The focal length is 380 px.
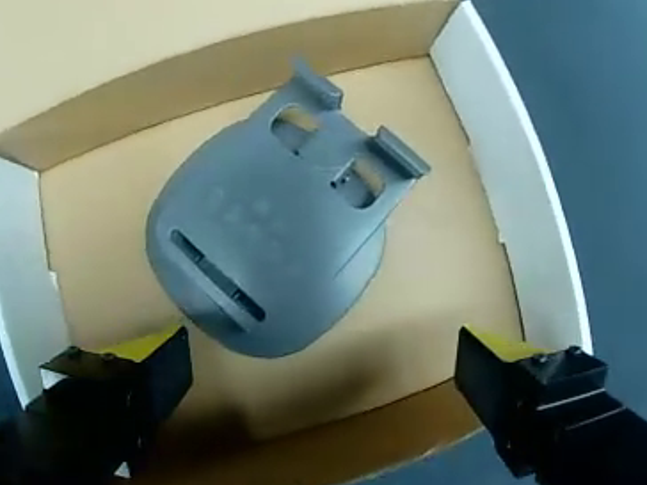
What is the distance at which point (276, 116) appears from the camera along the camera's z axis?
0.481ft

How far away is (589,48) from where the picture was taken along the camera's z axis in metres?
0.16

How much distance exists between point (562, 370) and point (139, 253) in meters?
0.15

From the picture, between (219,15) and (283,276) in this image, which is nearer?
(219,15)

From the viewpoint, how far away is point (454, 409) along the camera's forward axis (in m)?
0.13

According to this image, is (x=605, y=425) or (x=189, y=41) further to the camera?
(x=189, y=41)

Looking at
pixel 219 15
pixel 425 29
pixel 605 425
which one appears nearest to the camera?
pixel 605 425

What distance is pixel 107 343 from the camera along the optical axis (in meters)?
0.14

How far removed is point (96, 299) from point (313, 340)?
0.10m

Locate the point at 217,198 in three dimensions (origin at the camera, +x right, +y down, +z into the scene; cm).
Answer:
(-4.2, -1.7, 14.3)

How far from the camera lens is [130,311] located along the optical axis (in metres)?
0.14

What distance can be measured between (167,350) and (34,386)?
0.11 metres

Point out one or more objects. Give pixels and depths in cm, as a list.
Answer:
- grey metal phone stand [272,235]: 14.4 cm

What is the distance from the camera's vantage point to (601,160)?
15.7cm

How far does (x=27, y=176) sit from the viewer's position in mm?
142

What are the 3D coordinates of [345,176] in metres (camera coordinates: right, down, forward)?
(0.009, -0.026, 0.148)

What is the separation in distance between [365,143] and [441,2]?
6.7cm

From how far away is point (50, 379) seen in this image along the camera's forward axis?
0.07 m
